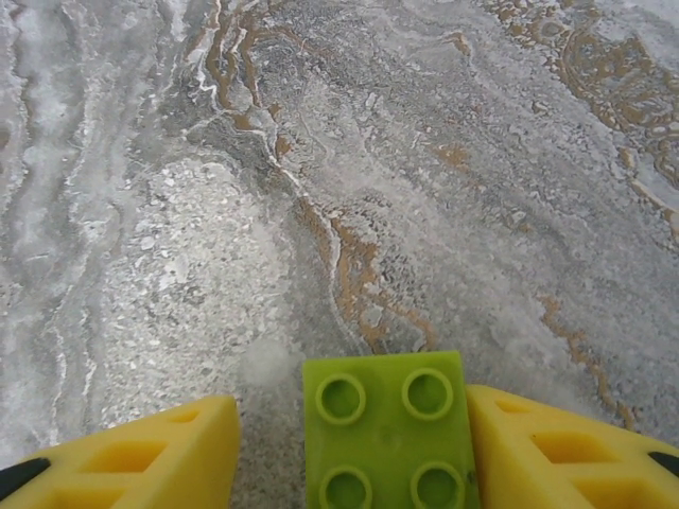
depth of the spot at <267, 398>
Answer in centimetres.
10.0 centimetres
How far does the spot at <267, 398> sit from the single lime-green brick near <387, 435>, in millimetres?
35 millimetres
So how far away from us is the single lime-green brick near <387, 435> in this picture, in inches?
3.0 inches
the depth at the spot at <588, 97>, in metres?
0.116 metres
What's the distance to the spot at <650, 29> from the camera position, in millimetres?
121 millimetres
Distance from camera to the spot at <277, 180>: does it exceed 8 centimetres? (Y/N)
Y
